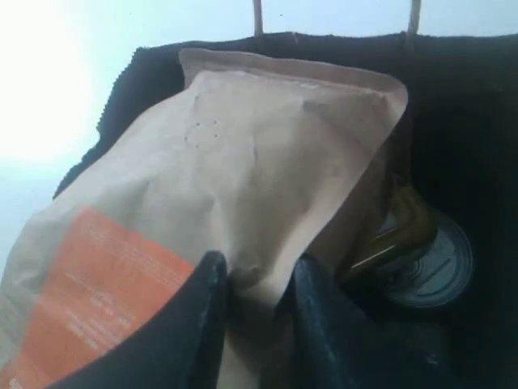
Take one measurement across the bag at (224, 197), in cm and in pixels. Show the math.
Real size ≈ 15.0 cm
Endpoints: (64, 374), (343, 67)
Size in the image = √((343 - 64)² + (374 - 67)²) = 415 px
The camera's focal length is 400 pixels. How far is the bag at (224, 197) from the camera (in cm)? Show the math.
Distance from the camera = focal length · real size / size in the image = 400 · 15.0 / 415 = 14.5 cm
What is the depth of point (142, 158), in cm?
16.1
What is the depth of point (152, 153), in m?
0.16
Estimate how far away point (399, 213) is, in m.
0.19
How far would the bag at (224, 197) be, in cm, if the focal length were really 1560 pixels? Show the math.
Distance from the camera = focal length · real size / size in the image = 1560 · 15.0 / 415 = 56.4 cm
